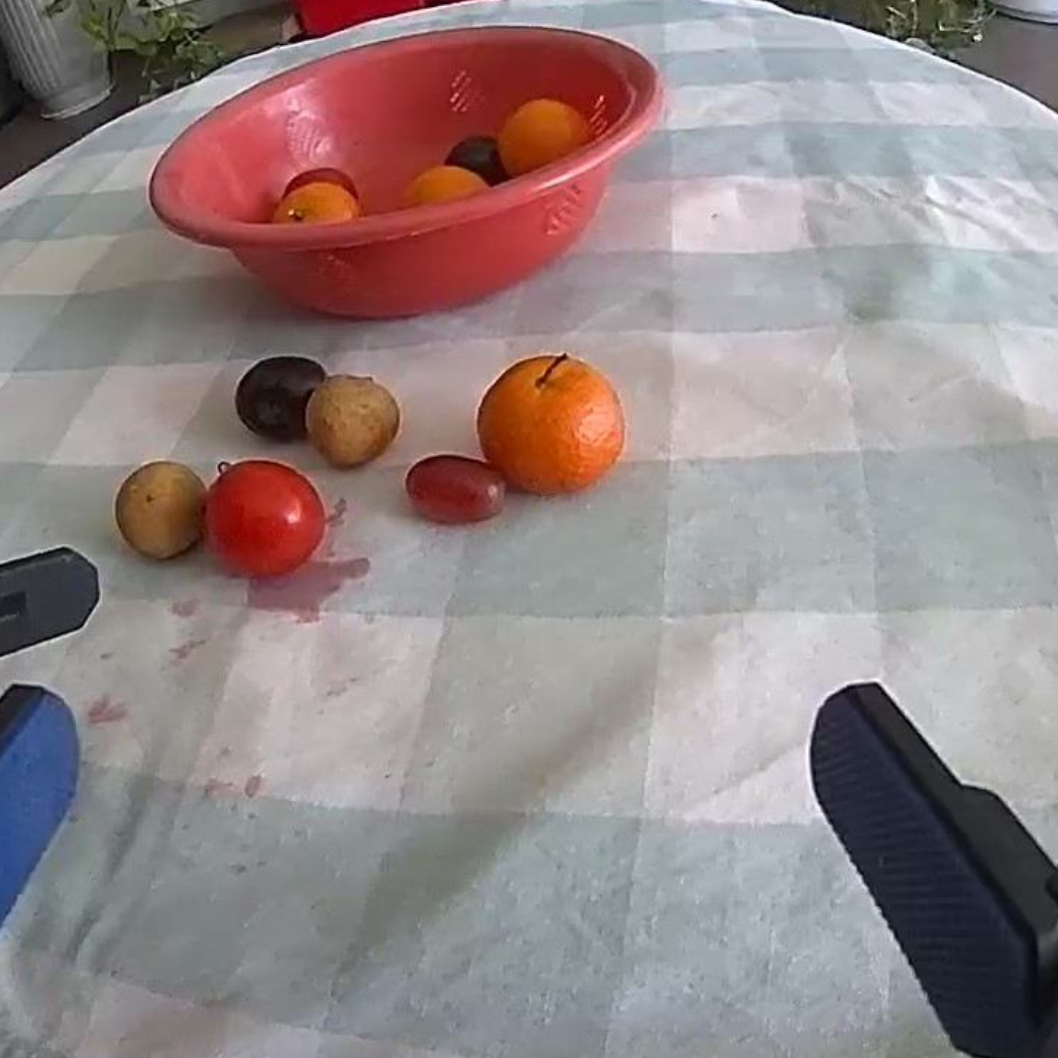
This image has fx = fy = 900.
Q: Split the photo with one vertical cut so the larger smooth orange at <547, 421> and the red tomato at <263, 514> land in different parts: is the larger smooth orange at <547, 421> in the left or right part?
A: right
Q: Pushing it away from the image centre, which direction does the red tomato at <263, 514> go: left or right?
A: left
